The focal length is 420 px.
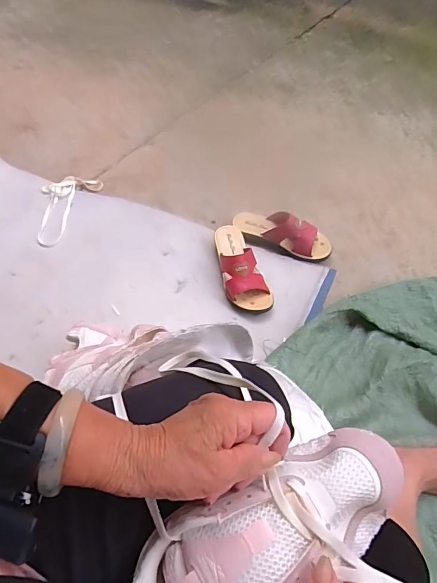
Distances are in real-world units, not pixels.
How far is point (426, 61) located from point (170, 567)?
1.667 meters

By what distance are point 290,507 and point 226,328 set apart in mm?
275

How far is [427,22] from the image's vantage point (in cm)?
161.2

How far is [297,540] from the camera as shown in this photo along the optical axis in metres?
0.289

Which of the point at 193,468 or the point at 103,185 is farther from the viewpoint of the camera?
the point at 103,185

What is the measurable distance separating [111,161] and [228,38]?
835mm

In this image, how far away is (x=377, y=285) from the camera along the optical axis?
0.909 meters

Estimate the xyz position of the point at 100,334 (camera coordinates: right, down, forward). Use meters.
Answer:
(-0.199, 0.072, 0.701)

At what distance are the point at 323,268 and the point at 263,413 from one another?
0.669m

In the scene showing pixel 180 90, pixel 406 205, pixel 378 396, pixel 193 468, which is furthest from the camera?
pixel 180 90

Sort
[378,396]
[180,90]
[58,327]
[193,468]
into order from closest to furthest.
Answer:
[193,468], [378,396], [58,327], [180,90]

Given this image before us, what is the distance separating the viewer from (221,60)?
149.7cm

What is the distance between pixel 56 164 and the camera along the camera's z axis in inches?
47.80

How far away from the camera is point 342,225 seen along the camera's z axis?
989mm

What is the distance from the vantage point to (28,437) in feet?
0.806

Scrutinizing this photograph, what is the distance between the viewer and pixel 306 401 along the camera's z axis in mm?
677

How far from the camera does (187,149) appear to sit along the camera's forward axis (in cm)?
116.5

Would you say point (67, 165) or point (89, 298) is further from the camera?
point (67, 165)

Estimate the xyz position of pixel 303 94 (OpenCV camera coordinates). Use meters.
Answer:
(0.263, -0.604, 1.304)

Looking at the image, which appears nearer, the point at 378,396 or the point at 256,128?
the point at 378,396

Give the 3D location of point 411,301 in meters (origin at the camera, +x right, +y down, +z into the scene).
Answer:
(0.387, 0.020, 0.839)

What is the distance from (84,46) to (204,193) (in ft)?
2.875

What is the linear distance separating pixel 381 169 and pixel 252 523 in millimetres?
1014
